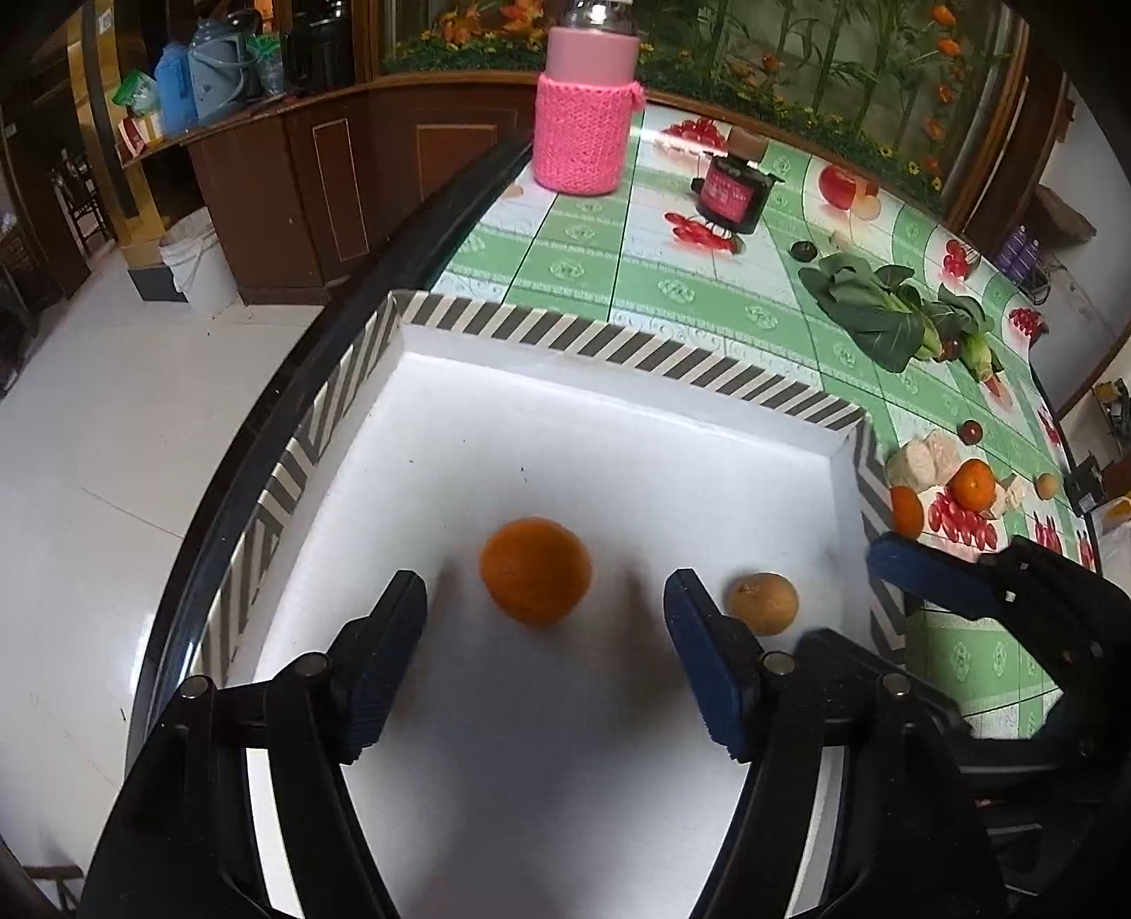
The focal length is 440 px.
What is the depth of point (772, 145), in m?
0.336
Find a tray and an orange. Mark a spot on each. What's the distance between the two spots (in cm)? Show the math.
Tray: pixel (623, 340), depth ≈ 17.3 cm
Orange: pixel (536, 570), depth ≈ 12.2 cm
Gap across the image ≈ 8.8 cm
Depth gap = 17.3 − 12.2 = 5.1 cm
Straight-line distance = √(gap across the image² + depth gap²) = √(8.8² + 5.1²) = 10.2 cm
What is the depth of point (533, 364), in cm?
19.0
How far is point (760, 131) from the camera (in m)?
0.755
